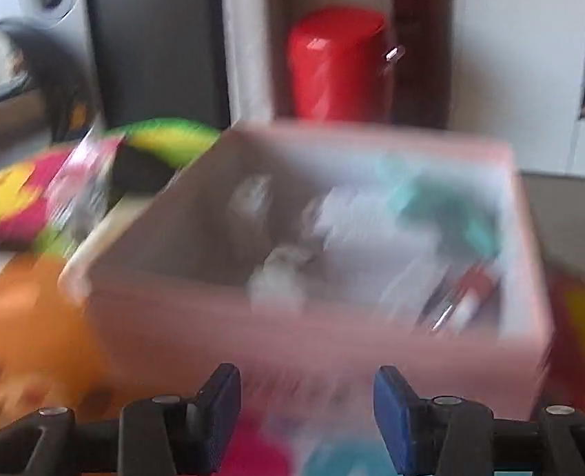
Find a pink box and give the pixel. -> column 299, row 334
